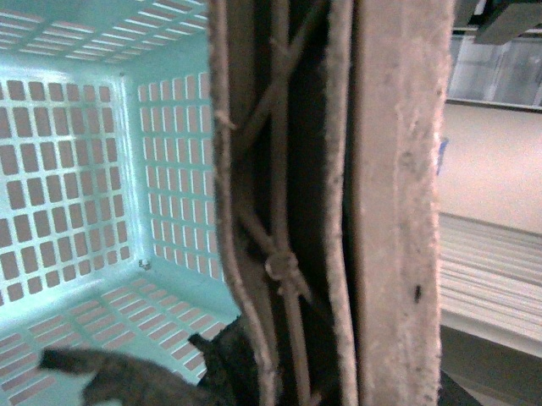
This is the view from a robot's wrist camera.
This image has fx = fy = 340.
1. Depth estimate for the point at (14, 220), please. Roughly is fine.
27 cm
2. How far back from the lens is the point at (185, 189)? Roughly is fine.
31 cm
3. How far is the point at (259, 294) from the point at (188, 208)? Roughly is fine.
24 cm
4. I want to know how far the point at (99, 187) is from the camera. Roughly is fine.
31 cm
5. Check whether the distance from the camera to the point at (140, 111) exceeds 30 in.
no
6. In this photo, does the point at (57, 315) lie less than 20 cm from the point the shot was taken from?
no
